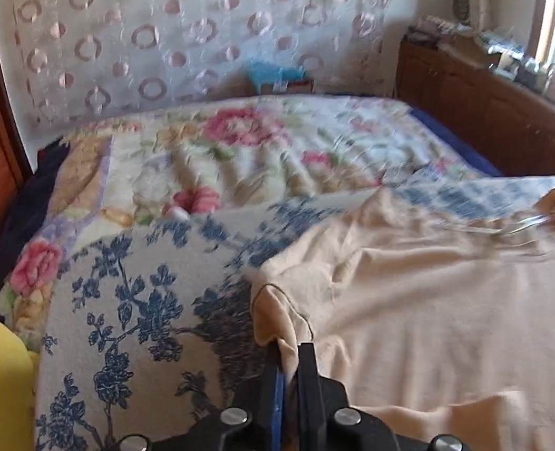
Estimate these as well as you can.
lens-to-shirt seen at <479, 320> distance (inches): 6.5
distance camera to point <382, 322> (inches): 6.6
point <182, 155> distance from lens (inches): 33.8
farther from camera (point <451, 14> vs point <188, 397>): point <451, 14>
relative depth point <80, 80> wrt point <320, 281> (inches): 50.3
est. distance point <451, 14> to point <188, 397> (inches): 102.2
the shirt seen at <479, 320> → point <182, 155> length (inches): 32.8
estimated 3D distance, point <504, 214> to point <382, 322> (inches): 7.8
